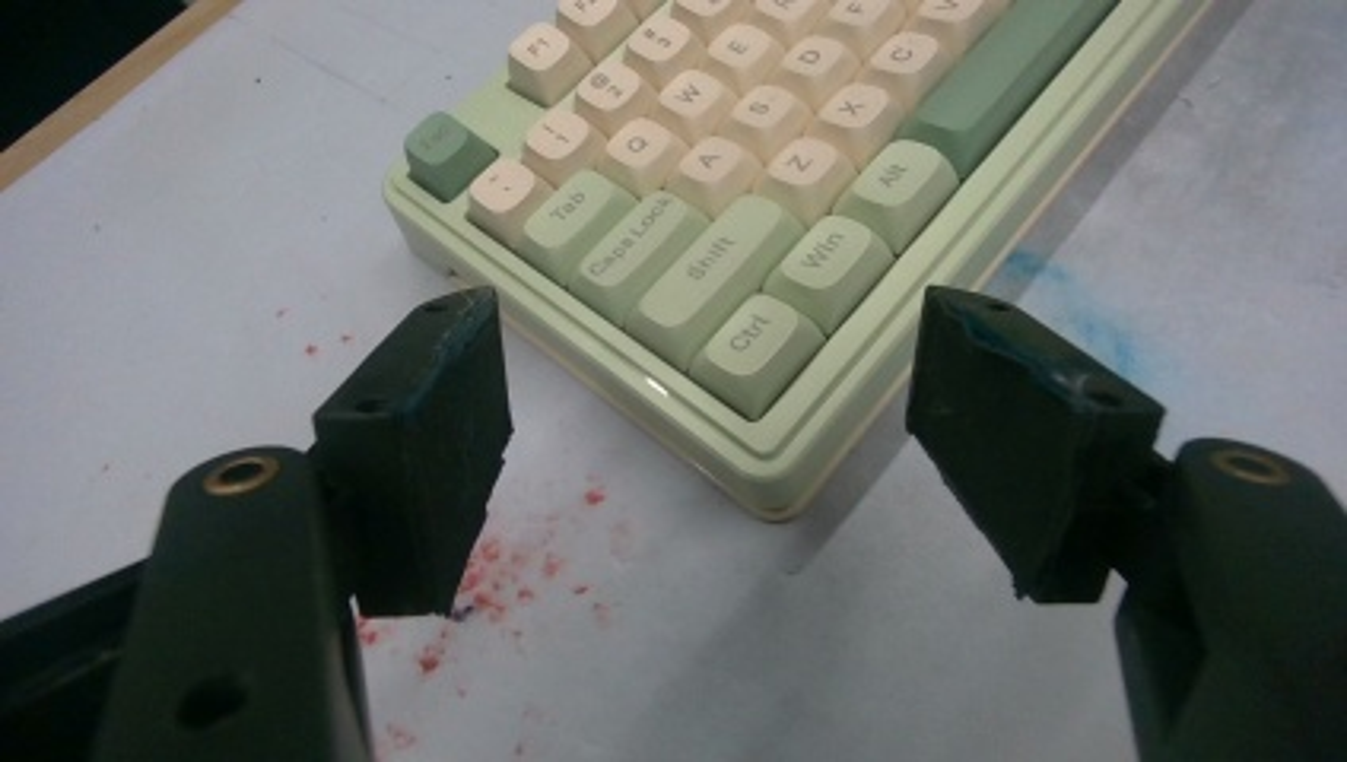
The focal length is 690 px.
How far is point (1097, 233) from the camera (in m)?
0.156
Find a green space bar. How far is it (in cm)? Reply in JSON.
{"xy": [973, 103], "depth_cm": 14.7}
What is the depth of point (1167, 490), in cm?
7.2
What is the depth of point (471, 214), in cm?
17.0
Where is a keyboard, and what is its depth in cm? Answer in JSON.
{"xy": [722, 166], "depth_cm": 15.5}
